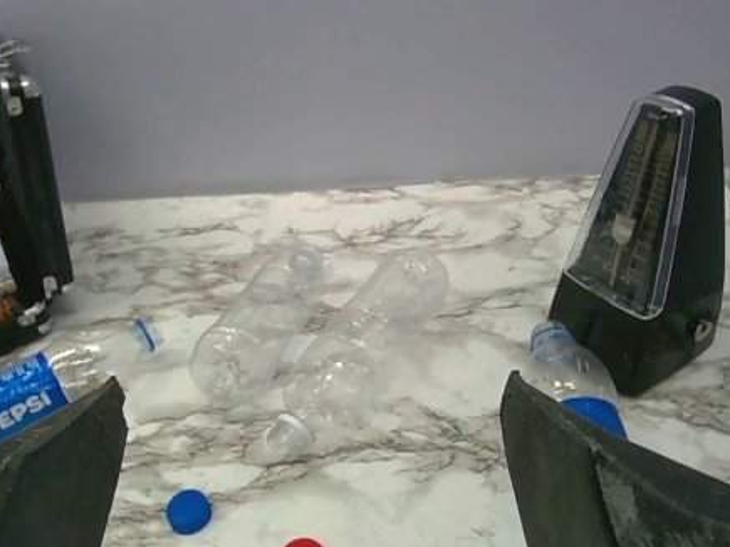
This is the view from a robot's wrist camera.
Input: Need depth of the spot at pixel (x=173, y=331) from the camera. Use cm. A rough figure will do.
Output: Roughly 62 cm from the viewpoint.
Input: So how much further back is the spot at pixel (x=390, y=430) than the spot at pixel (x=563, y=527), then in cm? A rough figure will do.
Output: 38 cm farther.
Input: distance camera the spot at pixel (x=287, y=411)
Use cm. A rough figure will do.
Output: Somewhere near 49 cm.
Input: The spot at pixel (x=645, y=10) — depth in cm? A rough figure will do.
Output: It's roughly 65 cm from the lens.
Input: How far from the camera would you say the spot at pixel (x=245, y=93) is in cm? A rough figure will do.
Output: 75 cm.
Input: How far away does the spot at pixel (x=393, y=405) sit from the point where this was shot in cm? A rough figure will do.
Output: That's 51 cm.
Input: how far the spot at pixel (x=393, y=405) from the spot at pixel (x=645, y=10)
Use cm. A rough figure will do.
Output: Roughly 45 cm in a straight line.
